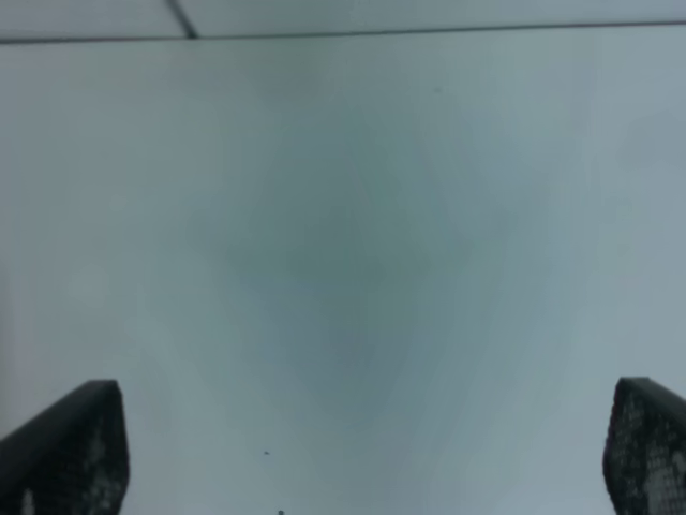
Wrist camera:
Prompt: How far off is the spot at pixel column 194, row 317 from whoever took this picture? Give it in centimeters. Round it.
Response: 33cm

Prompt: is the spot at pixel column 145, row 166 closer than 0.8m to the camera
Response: yes

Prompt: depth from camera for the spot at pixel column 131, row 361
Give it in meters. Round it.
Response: 0.33m

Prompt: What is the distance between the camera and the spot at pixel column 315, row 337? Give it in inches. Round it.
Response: 13in

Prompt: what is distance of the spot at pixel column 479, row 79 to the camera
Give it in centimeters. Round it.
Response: 34cm

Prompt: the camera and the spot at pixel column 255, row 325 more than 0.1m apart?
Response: yes

